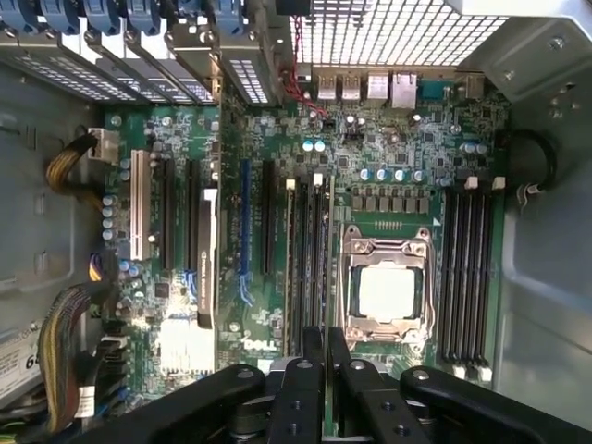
the CPU socket, width
Answer:
3 inches
